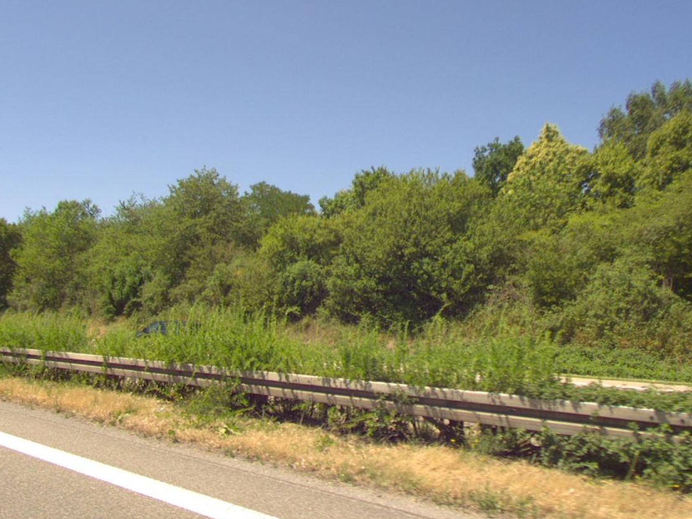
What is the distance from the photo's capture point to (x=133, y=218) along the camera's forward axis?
60.4 meters

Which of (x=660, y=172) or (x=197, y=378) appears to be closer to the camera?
(x=197, y=378)

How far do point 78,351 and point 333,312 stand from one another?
89.0ft

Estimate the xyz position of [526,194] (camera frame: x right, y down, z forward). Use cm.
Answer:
(1007, -352, 3597)

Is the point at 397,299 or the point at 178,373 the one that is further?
the point at 397,299

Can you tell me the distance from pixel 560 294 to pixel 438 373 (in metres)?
25.3

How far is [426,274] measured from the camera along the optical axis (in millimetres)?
32747

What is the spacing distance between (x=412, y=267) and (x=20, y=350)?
2320cm

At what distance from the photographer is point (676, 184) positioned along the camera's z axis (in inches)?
1235

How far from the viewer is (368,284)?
113 feet

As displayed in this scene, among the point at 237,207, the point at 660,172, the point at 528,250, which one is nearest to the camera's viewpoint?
the point at 528,250

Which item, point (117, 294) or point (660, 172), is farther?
point (117, 294)

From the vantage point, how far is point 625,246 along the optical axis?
28008 millimetres

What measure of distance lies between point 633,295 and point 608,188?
13.7m

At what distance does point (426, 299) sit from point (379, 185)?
7208 mm

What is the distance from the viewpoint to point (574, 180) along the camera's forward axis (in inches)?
1377

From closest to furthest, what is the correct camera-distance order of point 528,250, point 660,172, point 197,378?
1. point 197,378
2. point 528,250
3. point 660,172

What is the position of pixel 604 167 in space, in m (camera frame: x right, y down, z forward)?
(15.21, -5.23, 38.30)

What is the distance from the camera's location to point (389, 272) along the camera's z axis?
1297 inches

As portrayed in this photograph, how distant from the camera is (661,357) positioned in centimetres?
2483

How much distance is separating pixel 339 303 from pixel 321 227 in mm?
4692

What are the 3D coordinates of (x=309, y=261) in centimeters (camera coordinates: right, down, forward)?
(-237, 12, 3965)

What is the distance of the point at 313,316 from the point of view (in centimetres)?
3936
